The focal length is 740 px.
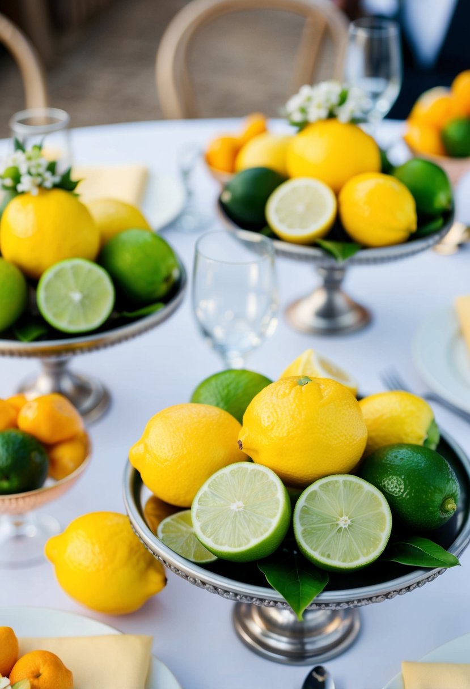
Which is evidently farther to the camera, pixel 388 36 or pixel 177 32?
pixel 177 32

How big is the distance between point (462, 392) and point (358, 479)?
39 centimetres

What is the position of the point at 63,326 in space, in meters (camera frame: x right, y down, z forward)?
(-0.18, -0.02, 0.79)

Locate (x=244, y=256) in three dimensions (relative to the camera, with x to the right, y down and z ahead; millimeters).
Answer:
(12, -113, 954)

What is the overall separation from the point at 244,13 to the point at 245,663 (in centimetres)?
563

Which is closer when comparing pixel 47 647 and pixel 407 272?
pixel 47 647

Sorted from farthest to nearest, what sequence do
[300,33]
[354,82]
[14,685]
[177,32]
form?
[300,33]
[177,32]
[354,82]
[14,685]

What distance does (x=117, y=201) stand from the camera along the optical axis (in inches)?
36.8

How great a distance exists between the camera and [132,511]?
1.86ft

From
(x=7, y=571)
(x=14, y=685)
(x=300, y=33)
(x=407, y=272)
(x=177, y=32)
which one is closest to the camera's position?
(x=14, y=685)

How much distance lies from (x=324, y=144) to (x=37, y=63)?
3.38ft

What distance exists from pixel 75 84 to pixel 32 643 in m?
4.02

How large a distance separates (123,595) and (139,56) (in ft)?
14.9

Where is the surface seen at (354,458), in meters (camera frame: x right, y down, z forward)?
(0.09, 0.09, 0.55)

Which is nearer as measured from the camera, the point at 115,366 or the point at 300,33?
the point at 115,366

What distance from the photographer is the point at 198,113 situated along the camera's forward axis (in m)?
1.96

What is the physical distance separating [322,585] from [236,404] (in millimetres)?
180

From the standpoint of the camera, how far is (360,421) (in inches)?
21.7

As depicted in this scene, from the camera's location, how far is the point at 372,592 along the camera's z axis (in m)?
0.50

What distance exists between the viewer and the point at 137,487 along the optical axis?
0.62 metres

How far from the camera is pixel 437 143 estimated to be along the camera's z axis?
48.4 inches

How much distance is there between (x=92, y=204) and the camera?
3.07ft

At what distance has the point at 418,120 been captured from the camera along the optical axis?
126cm
